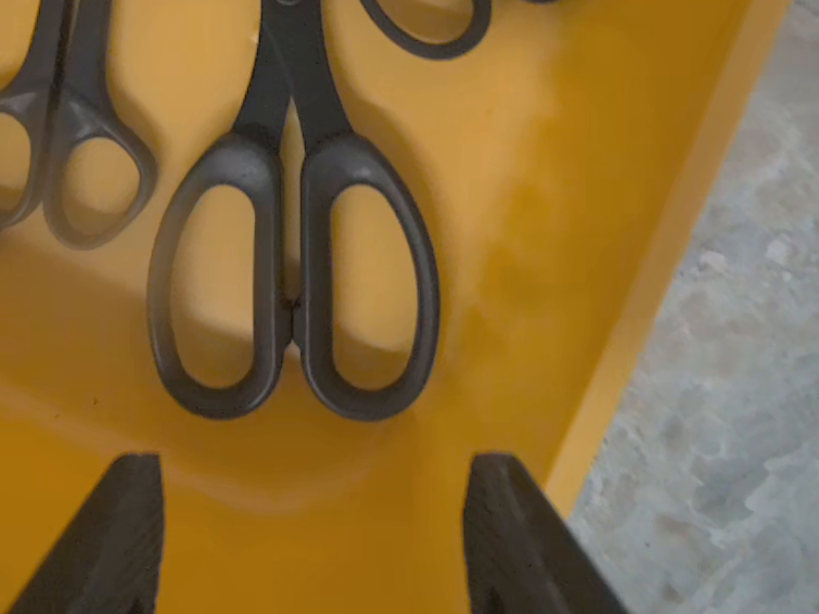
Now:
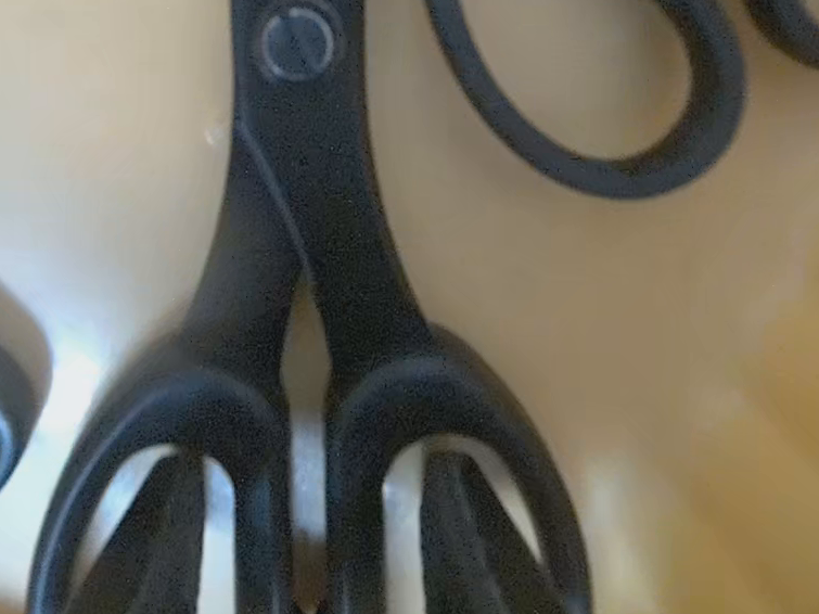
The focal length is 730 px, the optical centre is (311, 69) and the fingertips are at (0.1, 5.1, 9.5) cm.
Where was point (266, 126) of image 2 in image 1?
[275, 26]
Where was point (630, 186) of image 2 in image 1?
[443, 54]
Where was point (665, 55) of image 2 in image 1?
out of view
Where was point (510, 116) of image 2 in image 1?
[387, 22]
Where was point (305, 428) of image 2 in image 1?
[289, 180]
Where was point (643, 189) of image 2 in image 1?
[449, 55]
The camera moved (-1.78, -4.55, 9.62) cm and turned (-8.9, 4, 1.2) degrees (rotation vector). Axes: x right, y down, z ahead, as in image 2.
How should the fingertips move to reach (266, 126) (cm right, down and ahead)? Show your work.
Same point in image 1: (275, 26)
Lens distortion: small
Without the rotation = (275, 26) rotated by (8.9, -4, -1.2) degrees = (220, -89)
Disparity in y = -89 - 126 = -215 px
Pixels from centre = -89 - 69 = -158 px
Depth = (focal length * move down - pixels from centre * move ahead) / disparity = (730 * (-4.55) - (-158) * 9.62) / (-215) = (-3321.5 - (-1519.96)) / (-215) = -1801.54 / (-215) = 8.4 cm
Right of the camera = (x - centre x) * depth / focal length = (266 - 311) * 8.4 / 730 = -0.5 cm
Down from the camera = (y - centre y) * depth / focal length = (126 - 69) * 8.4 / 730 = 0.7 cm
From the fingertips = (right, down, depth) - fingertips = (-0.5, 0.7, 8.4) - (0.1, 5.1, 9.5) = (-0.6, -4.4, -1.1) cm
Would the fingertips close on that exact spot? no
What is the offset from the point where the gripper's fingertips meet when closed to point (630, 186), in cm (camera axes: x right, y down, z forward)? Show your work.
Same point in image 1: (443, 54)
Lens distortion: small
Without the rotation = (443, 54) rotated by (8.9, -4, -1.2) degrees = (391, -62)
Disparity in y = -62 - 186 = -248 px
Pixels from centre = -62 - 69 = -131 px
Depth = (focal length * move down - pixels from centre * move ahead) / disparity = (730 * (-4.55) - (-131) * 9.62) / (-248) = (-3321.5 - (-1260.22)) / (-248) = -2061.28 / (-248) = 8.3 cm
Right of the camera = (x - centre x) * depth / focal length = (630 - 311) * 8.3 / 730 = 3.6 cm
Down from the camera = (y - centre y) * depth / focal length = (186 - 69) * 8.3 / 730 = 1.3 cm
From the fingertips = (right, down, depth) - fingertips = (3.6, 1.3, 8.3) - (0.1, 5.1, 9.5) = (3.5, -3.8, -1.2) cm
Would the fingertips close on that exact spot? no
